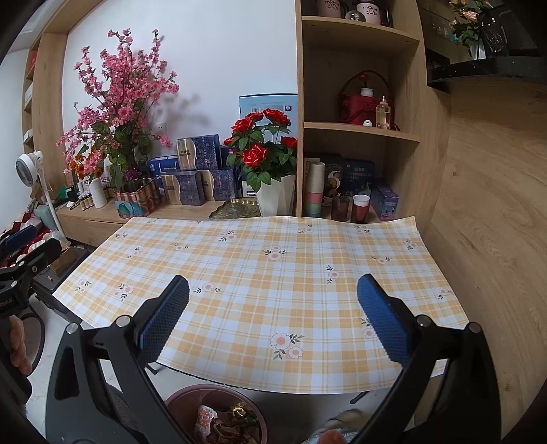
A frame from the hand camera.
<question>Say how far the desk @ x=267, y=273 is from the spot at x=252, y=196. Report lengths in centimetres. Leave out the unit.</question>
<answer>58</answer>
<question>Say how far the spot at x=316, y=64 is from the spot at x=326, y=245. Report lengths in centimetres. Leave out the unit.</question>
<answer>79</answer>
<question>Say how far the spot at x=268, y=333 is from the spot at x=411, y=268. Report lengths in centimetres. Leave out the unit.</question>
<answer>45</answer>
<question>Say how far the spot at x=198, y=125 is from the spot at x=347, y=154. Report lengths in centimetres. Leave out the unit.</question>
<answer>79</answer>
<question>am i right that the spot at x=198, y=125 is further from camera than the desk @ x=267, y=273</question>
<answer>Yep</answer>
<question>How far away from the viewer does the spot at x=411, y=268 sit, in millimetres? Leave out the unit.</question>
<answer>515</answer>
